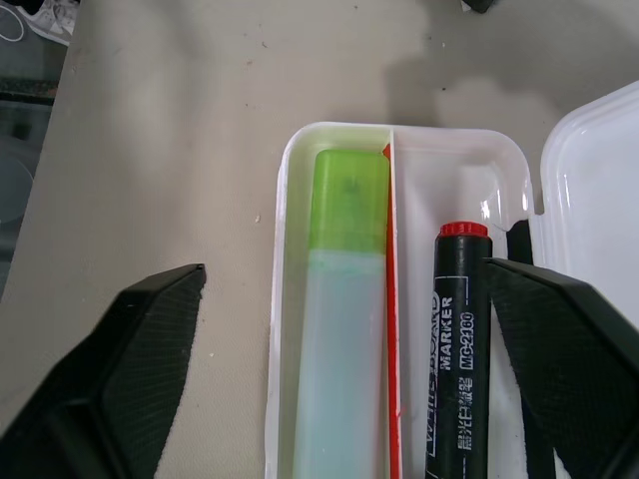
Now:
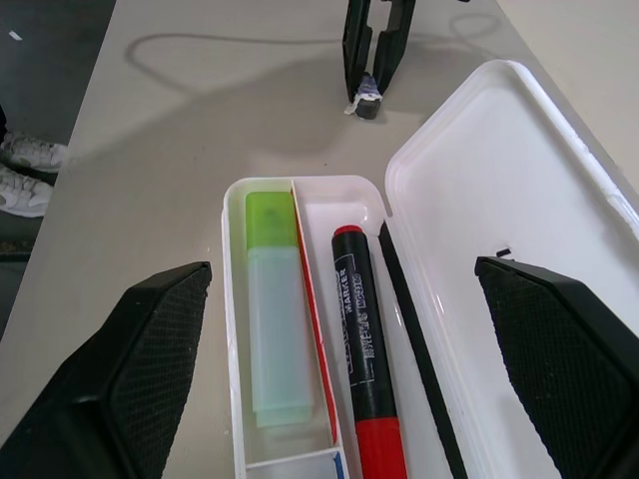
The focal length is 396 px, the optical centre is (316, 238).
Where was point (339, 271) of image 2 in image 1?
[442, 298]
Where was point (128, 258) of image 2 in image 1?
[151, 224]
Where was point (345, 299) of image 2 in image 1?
[443, 347]
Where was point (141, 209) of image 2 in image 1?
[171, 146]
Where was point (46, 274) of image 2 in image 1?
[49, 238]
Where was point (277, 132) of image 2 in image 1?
[377, 24]
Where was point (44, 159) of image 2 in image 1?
out of view
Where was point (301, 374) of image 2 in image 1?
[362, 442]
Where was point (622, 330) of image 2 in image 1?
on the gripper
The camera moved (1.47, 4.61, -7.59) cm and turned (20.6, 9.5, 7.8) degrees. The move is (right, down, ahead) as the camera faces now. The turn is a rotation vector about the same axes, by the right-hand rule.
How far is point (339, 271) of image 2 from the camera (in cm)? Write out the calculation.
In image 1: (442, 298)
Lens distortion: small
Corrected for the turn = (442, 298) rotated by (-20.6, -9.5, -7.8) degrees = (401, 437)
Parallax in y = 437 - 271 = 166 px
Pixels from centre = 437 - 238 = 199 px
Depth = (focal length × move down - pixels from centre × move ahead) / parallax = (396 × 4.61 - 199 × (-7.59)) / 166 = (1825.56 - (-1510.41)) / 166 = 3335.97 / 166 = 20.1 cm
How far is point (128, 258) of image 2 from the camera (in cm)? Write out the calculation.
In image 1: (151, 224)
Lens distortion: small
Corrected for the turn = (151, 224) rotated by (-20.6, -9.5, -7.8) degrees = (62, 409)
Parallax in y = 409 - 258 = 151 px
Pixels from centre = 409 - 238 = 171 px
Depth = (focal length × move down - pixels from centre × move ahead) / parallax = (396 × 4.61 - 171 × (-7.59)) / 151 = (1825.56 - (-1297.89)) / 151 = 3123.45 / 151 = 20.7 cm
